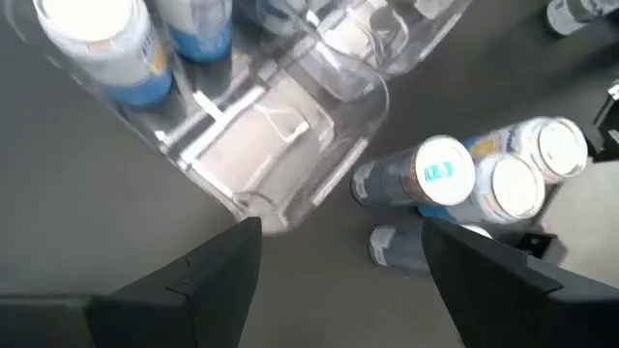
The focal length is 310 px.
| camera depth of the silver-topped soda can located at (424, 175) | 0.235 metres |
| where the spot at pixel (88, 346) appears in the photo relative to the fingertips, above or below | below |
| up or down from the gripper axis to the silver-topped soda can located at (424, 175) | down |
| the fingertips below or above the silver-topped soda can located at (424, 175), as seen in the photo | below |
